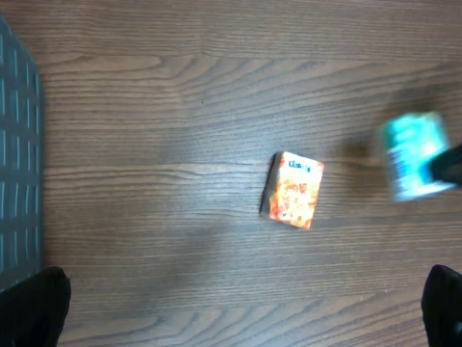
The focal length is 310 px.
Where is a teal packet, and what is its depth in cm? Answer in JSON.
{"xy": [414, 140], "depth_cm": 28.9}
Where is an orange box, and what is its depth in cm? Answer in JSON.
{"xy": [295, 178], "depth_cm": 33.6}
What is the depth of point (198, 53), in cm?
35.9
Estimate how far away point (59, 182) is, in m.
0.33
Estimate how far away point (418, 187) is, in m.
0.29
